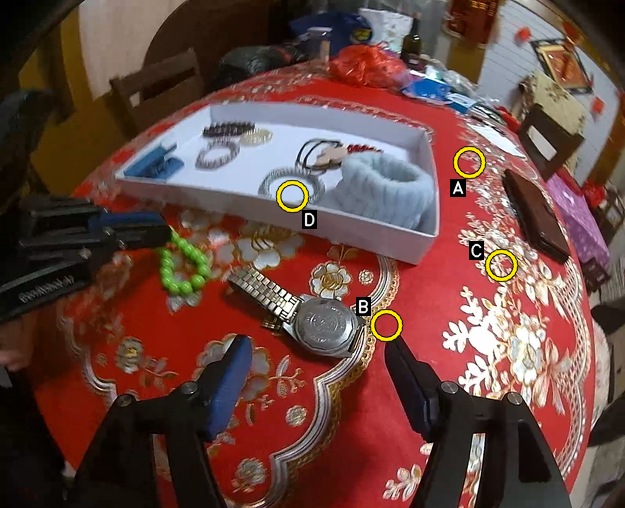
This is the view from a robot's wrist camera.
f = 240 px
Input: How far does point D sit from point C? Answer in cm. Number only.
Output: 20.9
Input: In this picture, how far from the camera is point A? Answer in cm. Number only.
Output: 28.6
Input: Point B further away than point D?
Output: no
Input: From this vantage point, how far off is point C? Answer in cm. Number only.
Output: 18.0
